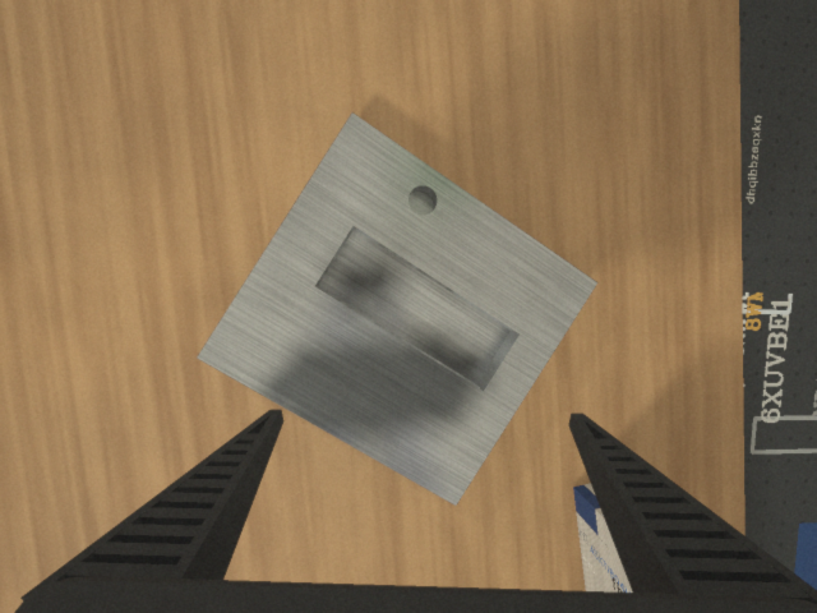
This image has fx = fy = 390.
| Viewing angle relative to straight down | 7° |
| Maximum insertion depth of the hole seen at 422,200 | 0.01 m |
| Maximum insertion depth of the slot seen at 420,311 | 0.01 m |
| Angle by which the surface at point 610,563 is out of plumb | 0° |
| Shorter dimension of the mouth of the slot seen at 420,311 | 0.03 m |
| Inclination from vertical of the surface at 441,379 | 90° |
